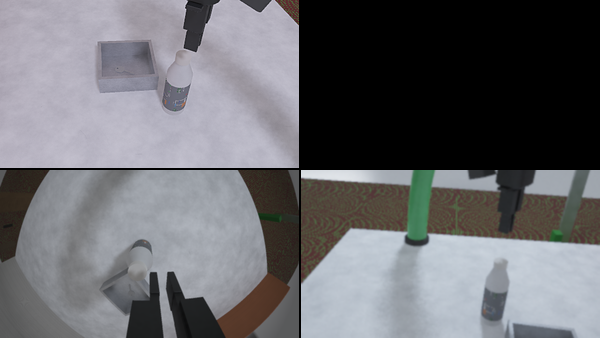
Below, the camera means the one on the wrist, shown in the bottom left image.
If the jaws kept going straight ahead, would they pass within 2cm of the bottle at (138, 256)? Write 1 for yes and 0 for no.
0
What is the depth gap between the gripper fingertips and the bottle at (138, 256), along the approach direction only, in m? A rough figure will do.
I'd say 0.08m.
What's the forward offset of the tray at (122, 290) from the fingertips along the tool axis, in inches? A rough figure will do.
Looks like 8in.
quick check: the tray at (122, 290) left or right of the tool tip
Left, as far as I can tell.
